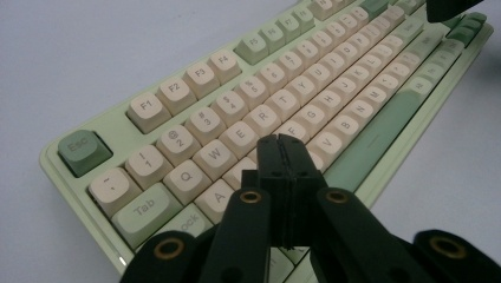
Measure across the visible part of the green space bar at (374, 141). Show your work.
Actual size ~ 1.7 cm
Endpoints: (362, 131), (385, 150)
Size in the image = sqrt((385 - 362)**2 + (150 - 131)**2) = 30 px
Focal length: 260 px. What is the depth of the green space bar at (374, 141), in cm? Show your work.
Distance from the camera = focal length * actual size / size in the image = 260 * 1.7 / 30 = 14.7 cm
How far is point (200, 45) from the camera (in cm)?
22.8
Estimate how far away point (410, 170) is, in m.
0.17
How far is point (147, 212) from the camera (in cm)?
11.5
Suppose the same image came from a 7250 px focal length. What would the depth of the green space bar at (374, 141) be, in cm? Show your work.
Distance from the camera = focal length * actual size / size in the image = 7250 * 1.7 / 30 = 410.8 cm
